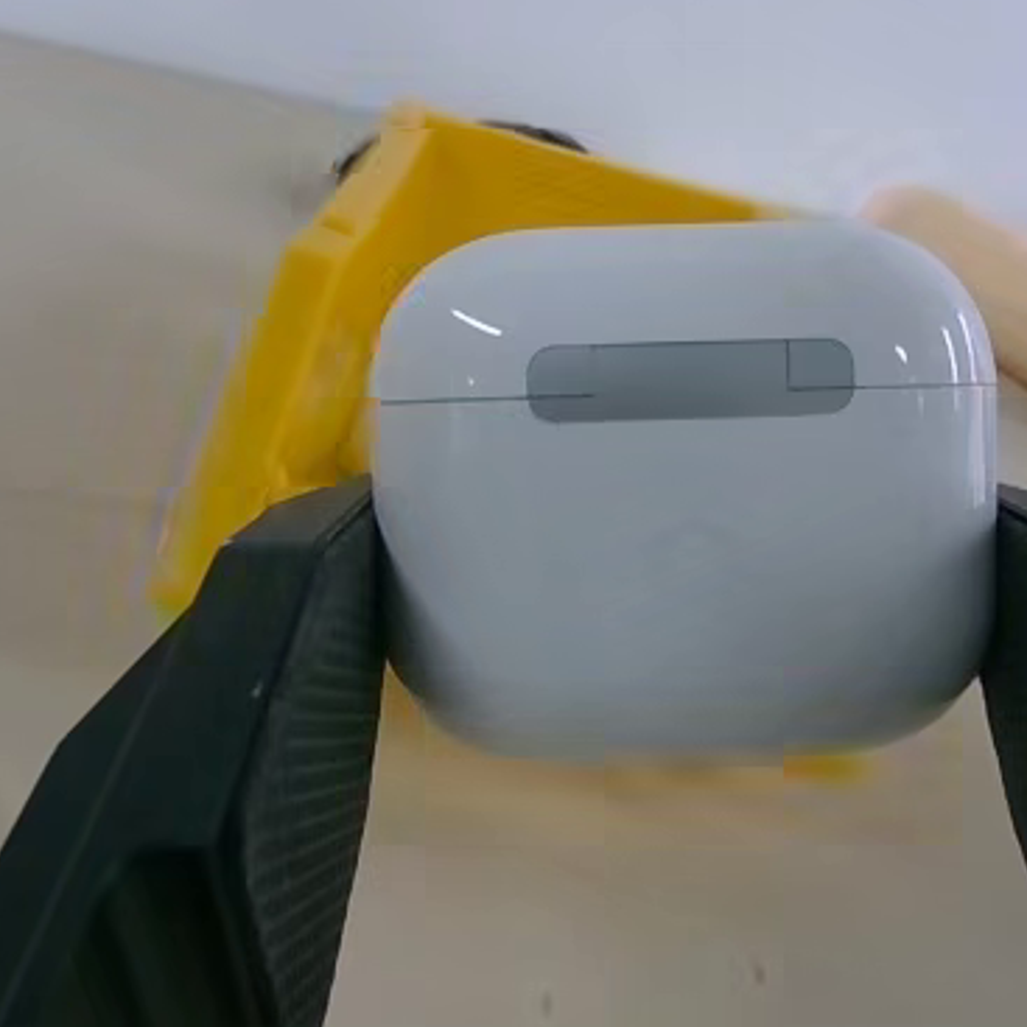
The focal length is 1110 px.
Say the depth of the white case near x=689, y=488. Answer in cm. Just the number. 8.7
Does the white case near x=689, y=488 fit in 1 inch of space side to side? No.
